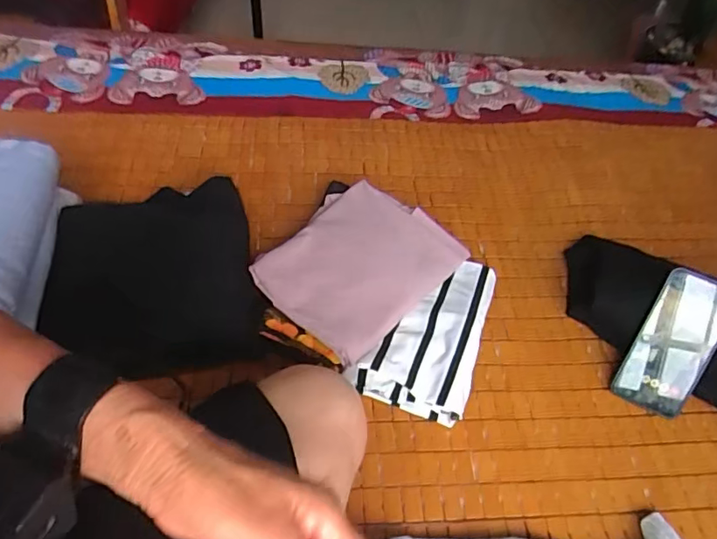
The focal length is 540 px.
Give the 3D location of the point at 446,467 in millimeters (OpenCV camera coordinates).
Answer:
(93, 209, 570)

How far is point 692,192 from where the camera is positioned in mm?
902

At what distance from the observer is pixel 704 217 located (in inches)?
34.21

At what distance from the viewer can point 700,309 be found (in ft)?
1.96

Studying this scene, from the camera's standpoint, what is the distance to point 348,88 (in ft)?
3.36

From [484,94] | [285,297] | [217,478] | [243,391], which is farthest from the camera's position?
[484,94]

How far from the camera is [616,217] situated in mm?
858

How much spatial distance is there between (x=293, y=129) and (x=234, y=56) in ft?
0.93

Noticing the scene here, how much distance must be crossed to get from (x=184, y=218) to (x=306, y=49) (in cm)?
57.7

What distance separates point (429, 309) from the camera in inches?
26.59

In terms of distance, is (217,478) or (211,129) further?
(211,129)

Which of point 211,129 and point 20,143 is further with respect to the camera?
point 211,129

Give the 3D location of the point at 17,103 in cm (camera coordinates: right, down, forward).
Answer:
(-59.0, -28.7, 93.3)

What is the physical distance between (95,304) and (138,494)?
0.41 m

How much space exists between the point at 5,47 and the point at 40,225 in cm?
61.7

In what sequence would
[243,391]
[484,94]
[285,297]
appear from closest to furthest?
[243,391]
[285,297]
[484,94]

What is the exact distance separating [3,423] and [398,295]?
0.43m

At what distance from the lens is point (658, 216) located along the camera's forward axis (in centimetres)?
86.7

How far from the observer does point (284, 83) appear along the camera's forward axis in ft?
3.31

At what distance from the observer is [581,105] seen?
1.03 meters

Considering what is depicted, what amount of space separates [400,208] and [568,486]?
0.39 metres

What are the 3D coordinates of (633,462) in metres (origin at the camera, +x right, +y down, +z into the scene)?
(0.304, 0.213, 0.596)

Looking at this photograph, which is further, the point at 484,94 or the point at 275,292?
the point at 484,94
